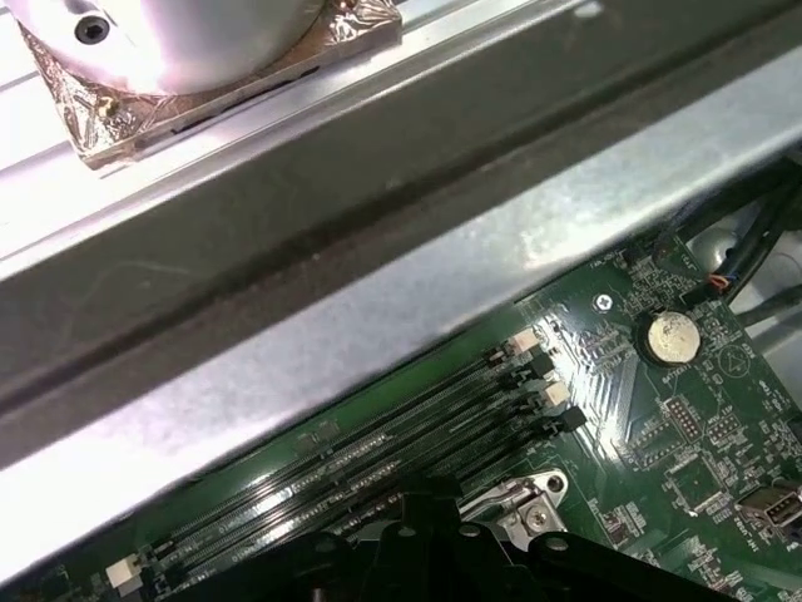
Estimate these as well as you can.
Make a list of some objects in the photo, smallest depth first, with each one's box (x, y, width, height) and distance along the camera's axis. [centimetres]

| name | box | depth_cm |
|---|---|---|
| silver metal bracket | [460, 469, 109, 82] | 17.2 |
| green circuit board | [4, 251, 798, 351] | 18.2 |
| silver metal cylinder | [5, 0, 320, 94] | 20.2 |
| black cable | [717, 176, 85, 126] | 20.8 |
| black cable | [737, 285, 65, 42] | 21.2 |
| black cable | [678, 161, 121, 81] | 22.0 |

